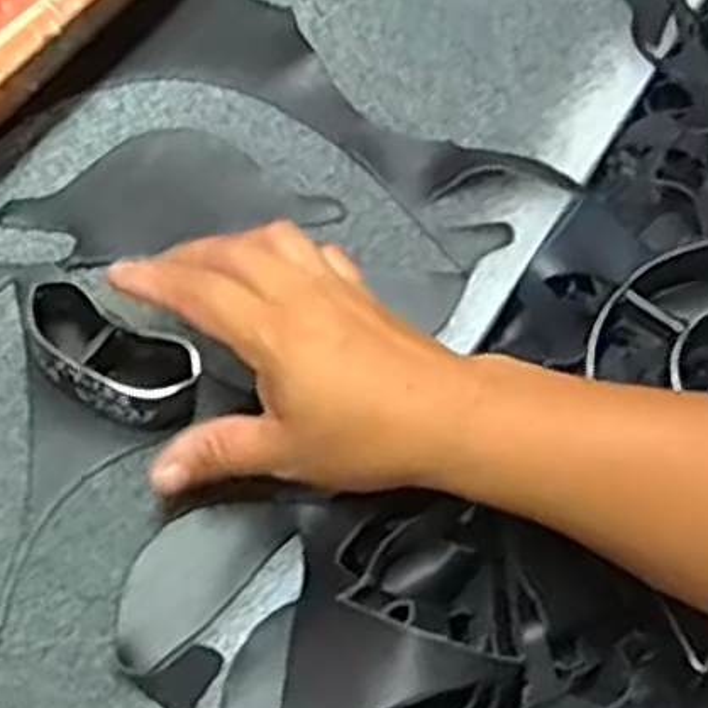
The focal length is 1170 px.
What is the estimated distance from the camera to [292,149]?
0.592 meters

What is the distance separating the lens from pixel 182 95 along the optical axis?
0.601 meters

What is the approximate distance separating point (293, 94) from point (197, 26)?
71 mm

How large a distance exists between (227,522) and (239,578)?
0.077 feet

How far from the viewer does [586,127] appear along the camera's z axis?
627 mm

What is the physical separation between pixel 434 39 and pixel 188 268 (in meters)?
0.255

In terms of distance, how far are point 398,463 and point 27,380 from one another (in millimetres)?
176

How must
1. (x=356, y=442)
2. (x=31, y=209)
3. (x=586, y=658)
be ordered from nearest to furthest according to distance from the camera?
(x=356, y=442), (x=586, y=658), (x=31, y=209)

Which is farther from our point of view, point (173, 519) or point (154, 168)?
point (154, 168)

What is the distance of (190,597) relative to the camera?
1.556 feet

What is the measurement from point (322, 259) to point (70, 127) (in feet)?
0.575

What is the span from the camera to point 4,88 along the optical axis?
512 millimetres

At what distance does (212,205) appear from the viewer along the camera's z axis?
0.571 m

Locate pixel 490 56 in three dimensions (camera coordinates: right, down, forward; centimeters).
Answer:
(7.6, -16.6, 64.3)

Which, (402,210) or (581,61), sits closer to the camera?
(402,210)

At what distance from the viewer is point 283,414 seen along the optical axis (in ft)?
1.482

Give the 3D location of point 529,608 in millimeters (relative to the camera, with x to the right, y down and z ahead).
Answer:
(70, 102, 481)

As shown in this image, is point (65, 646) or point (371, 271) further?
point (371, 271)

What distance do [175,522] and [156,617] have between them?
4.0cm

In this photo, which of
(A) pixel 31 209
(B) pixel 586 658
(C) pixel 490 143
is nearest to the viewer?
(B) pixel 586 658

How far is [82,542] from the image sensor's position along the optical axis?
477mm

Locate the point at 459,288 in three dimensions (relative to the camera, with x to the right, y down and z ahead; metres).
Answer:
(0.051, -0.032, 0.563)

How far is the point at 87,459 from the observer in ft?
1.628
